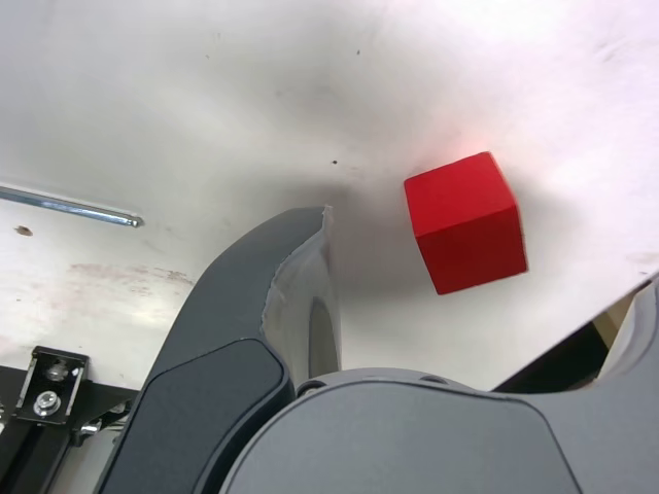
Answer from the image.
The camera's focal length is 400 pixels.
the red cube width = 37 mm
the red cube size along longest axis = 53 mm
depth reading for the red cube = 158 mm
